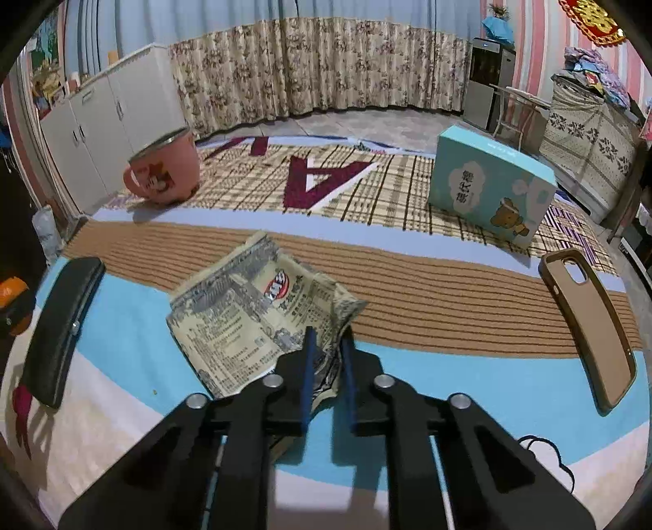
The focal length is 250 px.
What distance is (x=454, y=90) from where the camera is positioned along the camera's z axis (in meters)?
1.96

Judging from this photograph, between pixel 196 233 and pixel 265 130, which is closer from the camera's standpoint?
pixel 196 233

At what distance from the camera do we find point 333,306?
4.92 inches

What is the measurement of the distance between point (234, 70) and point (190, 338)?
86.68 inches

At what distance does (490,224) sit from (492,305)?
84 mm

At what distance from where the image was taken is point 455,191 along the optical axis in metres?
0.19

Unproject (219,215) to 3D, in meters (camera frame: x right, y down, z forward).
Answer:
(-0.099, -0.048, 0.214)

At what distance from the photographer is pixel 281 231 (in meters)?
0.20

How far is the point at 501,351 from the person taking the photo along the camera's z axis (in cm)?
12.0

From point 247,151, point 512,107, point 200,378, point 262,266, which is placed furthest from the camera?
point 512,107

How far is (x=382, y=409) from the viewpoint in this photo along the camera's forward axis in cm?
6.8

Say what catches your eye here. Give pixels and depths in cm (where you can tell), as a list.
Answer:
- printed snack wrapper [245,314]: 14.3 cm
- light blue box [489,191]: 17.0 cm
- pink mug [163,171]: 20.0 cm
- brown phone case [587,326]

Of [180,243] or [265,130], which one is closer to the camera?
[180,243]

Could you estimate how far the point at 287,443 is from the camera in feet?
0.31

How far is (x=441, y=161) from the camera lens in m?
0.18

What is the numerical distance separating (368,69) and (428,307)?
246.3 centimetres

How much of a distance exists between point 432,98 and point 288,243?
2816 millimetres

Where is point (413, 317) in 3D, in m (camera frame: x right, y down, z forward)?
(0.052, 0.030, 0.141)
